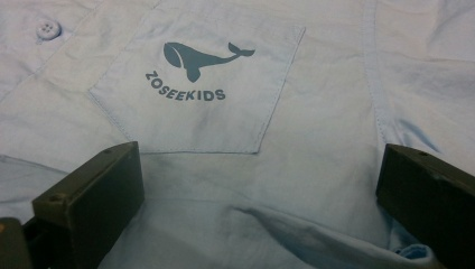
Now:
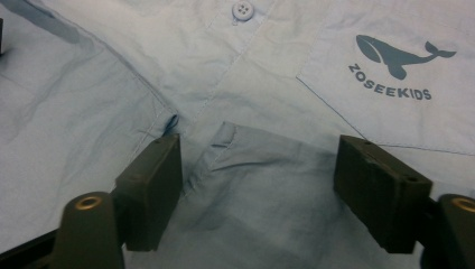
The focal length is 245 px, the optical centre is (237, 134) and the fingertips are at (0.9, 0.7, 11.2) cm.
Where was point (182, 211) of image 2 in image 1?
out of view
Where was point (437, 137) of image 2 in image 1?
[216, 138]
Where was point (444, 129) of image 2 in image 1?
[228, 129]
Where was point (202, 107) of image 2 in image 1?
out of view
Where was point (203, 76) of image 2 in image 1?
out of view
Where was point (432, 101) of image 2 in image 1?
[226, 101]
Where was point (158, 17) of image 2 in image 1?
out of view
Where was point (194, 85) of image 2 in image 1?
out of view
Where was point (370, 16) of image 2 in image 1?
[177, 23]
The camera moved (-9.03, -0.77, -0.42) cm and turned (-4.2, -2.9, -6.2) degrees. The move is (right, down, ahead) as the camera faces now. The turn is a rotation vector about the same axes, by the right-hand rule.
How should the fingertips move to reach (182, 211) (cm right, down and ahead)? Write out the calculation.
In image 1: out of view, so can't triangulate
Depth ≈ 9.6 cm
Right of the camera = (x - centre x) * depth / focal length = (182 - 237) * 9.6 / 245 = -2.2 cm
Down from the camera = (y - centre y) * depth / focal length = (211 - 134) * 9.6 / 245 = 3.0 cm
Offset = (right, down, depth) - fingertips = (-2.2, 3.0, 9.6) - (0.9, 0.7, 11.2) = (-3.1, 2.3, -1.6) cm
Is that point where the fingertips would close? no
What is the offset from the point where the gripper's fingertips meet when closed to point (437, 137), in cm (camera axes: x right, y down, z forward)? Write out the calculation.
In image 1: (216, 138)
Lens distortion: small
Corrected for the turn = (216, 138) rotated by (4.2, 2.9, 6.2) degrees = (229, 118)
Disparity in x = 229 - 437 = -208 px
Pixels from centre = 229 - 237 = -8 px
Depth = (focal length * move right - pixels from centre * move ahead) / disparity = (245 * (-9.03) - (-8) * (-0.42)) / (-208) = (-2212.35 - 3.36) / (-208) = -2215.71 / (-208) = 10.7 cm
Right of the camera ≈ 8.9 cm
Down from the camera ≈ 0.1 cm
Offset = (right, down, depth) - fingertips = (8.9, 0.1, 10.7) - (0.9, 0.7, 11.2) = (8.0, -0.6, -0.5) cm
Is that point where the fingertips would close? no
